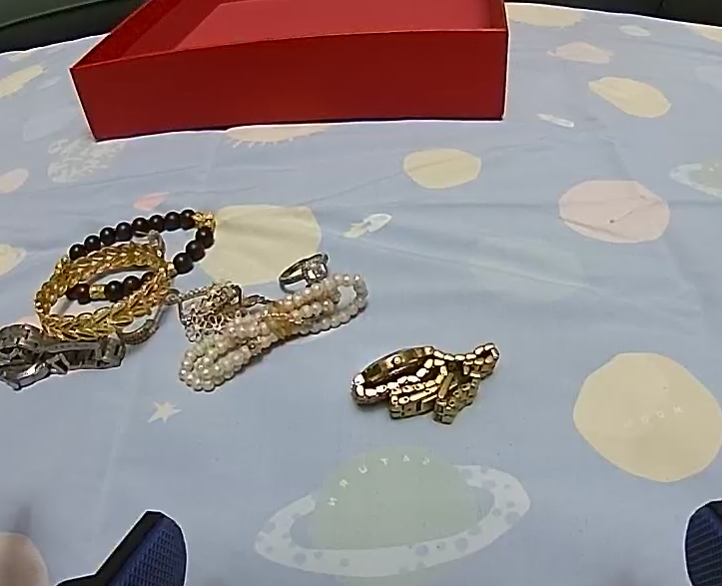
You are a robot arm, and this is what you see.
**Question:** In this image, which is closer: point 584,148 or point 89,525?
(1) point 584,148
(2) point 89,525
**Answer:** 2

**Question:** Looking at this photo, is point 297,470 farther from the camera than point 609,23?
(1) No
(2) Yes
**Answer:** 1

**Question:** Please give distance of the gold watch near 427,382 from point 609,23.
(1) 34 mm
(2) 353 mm
(3) 74 mm
(4) 162 mm
**Answer:** 2

**Question:** what is distance of the gold watch near 427,382 to the camera
(1) 180 mm
(2) 52 mm
(3) 28 mm
(4) 96 mm
**Answer:** 1

**Question:** For this image, determine the depth of point 71,105.
(1) 391 mm
(2) 187 mm
**Answer:** 1

**Question:** Point 297,470 is how far from point 71,105?
(1) 343 mm
(2) 551 mm
**Answer:** 1

